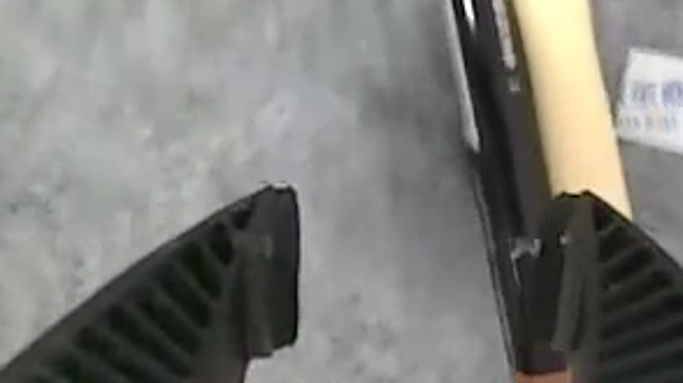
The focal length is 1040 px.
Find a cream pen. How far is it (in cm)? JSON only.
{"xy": [561, 42], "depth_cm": 14.7}
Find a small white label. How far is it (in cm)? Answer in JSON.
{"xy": [663, 96], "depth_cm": 15.9}
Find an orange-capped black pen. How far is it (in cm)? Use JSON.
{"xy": [468, 31], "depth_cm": 14.7}
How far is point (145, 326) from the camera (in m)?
0.10
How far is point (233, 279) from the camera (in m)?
0.11
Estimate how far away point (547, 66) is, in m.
0.15
